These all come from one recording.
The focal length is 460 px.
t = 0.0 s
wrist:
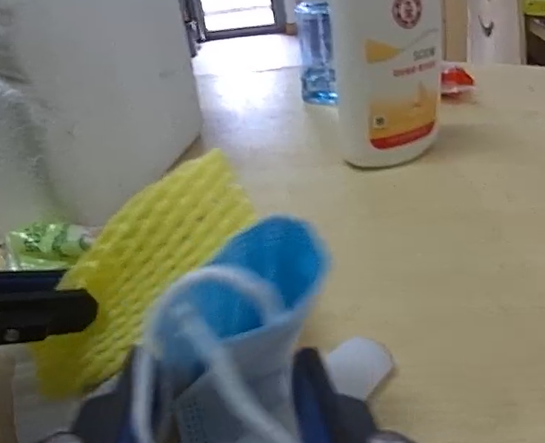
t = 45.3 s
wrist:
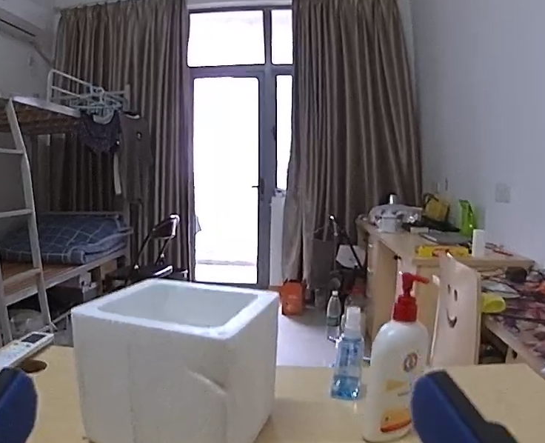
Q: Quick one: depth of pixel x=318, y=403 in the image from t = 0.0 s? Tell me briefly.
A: It's 0.091m away.
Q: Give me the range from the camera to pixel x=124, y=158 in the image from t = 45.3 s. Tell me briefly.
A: It's roughly 3.476m from the lens.
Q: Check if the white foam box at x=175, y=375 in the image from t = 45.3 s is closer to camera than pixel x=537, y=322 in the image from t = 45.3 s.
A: yep
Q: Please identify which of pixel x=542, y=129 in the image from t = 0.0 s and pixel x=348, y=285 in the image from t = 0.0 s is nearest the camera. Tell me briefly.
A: Pixel x=348, y=285 in the image from t = 0.0 s, by the look of it.
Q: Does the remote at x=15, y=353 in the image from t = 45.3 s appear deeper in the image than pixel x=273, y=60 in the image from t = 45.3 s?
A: nope
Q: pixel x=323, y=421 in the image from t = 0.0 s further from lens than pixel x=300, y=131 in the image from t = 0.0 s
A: nope
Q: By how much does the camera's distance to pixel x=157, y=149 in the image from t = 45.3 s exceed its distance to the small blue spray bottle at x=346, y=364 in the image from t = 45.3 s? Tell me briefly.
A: Estimated 3.231m.
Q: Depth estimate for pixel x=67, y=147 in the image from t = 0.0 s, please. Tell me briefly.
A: Around 0.215m.
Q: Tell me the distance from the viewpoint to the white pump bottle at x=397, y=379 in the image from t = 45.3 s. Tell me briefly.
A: Maybe 0.461m.
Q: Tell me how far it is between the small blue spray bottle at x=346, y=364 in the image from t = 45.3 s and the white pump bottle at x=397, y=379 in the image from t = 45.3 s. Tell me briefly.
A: 0.133m or so.
